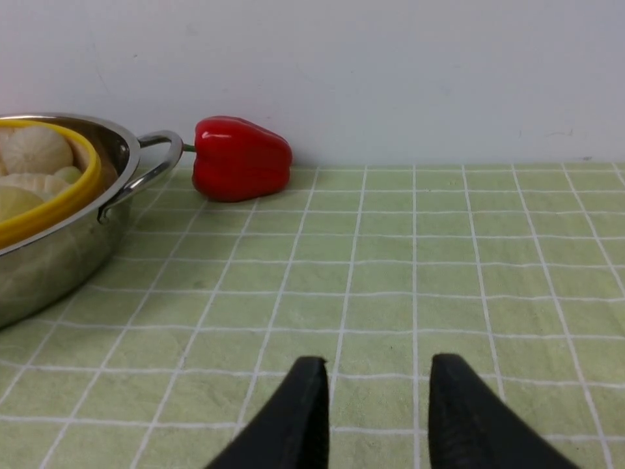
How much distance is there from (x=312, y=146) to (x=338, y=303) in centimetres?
21.3

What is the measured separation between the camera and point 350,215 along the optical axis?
0.481 m

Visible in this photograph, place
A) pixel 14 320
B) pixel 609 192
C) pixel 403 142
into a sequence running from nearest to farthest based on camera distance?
1. pixel 14 320
2. pixel 609 192
3. pixel 403 142

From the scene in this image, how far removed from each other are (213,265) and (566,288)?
245 millimetres

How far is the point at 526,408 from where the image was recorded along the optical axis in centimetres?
29.2

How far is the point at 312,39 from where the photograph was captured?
49.4 centimetres

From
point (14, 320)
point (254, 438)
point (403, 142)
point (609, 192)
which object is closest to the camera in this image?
point (254, 438)

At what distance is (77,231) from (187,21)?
214mm

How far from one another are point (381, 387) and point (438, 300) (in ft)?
0.272

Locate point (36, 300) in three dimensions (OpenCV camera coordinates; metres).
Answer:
(-0.176, 0.042, 0.394)

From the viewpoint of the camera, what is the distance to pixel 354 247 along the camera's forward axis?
1.443 feet

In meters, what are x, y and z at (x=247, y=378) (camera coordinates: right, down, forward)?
(-0.037, 0.081, 0.335)

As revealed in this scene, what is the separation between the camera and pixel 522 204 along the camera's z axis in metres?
0.463

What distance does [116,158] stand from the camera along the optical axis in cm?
46.0

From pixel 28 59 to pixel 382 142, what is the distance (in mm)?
324

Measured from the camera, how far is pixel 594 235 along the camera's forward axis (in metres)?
0.414

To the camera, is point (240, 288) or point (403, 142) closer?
point (240, 288)

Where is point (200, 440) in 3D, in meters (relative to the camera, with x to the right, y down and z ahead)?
(-0.056, 0.103, 0.301)

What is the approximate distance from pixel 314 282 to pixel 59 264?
0.162 m

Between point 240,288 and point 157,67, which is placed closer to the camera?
point 240,288

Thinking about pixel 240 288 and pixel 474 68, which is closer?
pixel 240 288

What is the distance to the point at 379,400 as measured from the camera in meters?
0.309

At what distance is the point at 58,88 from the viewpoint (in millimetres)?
565
